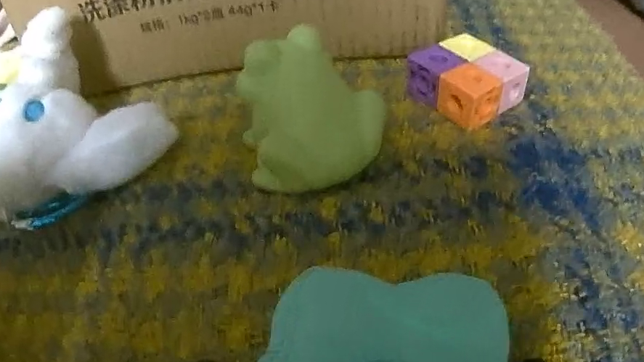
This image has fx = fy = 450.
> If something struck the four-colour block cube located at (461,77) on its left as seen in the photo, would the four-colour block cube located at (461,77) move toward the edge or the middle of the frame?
the edge
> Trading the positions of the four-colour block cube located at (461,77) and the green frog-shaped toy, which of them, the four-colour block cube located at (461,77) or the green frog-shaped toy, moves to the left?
the four-colour block cube
